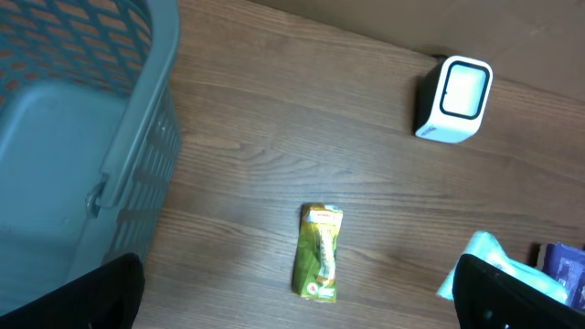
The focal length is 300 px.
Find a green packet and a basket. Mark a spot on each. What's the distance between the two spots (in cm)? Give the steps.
Green packet: at (313, 280), depth: about 41.5 cm
Basket: at (90, 132), depth: about 42.8 cm
Gap in the image plane: about 38.6 cm
Depth gap = 42.8 - 41.5 = 1.3 cm
Total distance = sqrt(gap in the image plane^2 + depth gap^2) = sqrt(38.6^2 + 1.3^2) = 38.6 cm
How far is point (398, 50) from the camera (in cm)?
54.8
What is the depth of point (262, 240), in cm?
45.1
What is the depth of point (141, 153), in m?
0.188
